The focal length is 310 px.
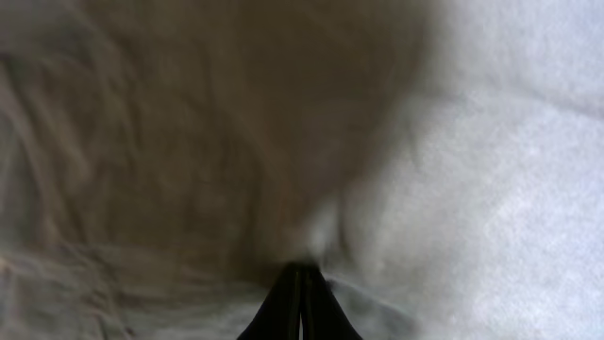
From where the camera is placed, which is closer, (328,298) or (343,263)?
(328,298)

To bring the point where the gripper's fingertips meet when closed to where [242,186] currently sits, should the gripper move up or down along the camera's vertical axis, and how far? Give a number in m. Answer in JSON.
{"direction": "up", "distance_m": 0.029}

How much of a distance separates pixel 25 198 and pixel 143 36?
0.187 ft

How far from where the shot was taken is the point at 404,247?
94mm

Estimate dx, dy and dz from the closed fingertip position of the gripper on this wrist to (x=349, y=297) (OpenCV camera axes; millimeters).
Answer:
(16, 7, 4)

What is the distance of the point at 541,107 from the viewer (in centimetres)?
8.3

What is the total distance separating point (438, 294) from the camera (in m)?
0.100

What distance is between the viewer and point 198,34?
0.073 metres

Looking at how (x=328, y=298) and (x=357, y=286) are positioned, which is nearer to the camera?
(x=328, y=298)

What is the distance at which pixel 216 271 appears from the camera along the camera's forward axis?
0.094 metres

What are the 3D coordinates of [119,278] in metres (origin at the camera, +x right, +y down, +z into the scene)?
(-0.056, 0.033, 0.093)

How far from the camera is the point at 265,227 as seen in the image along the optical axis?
0.090m

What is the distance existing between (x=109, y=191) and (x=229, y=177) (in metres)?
0.034

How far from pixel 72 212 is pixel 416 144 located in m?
0.099

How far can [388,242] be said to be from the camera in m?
0.092

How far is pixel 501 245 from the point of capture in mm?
97

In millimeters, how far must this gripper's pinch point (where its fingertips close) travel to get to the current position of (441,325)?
53

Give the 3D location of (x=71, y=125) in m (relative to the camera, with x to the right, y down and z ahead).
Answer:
(-0.060, -0.012, 0.079)

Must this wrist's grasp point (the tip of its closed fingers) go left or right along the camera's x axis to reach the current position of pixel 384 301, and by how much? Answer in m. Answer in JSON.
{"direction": "right", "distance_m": 0.028}

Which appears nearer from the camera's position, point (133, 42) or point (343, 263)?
point (133, 42)

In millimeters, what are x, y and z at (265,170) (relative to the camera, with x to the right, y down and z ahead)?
(-10, 0, 85)

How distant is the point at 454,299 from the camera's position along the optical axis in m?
0.102

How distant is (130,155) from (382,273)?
81mm
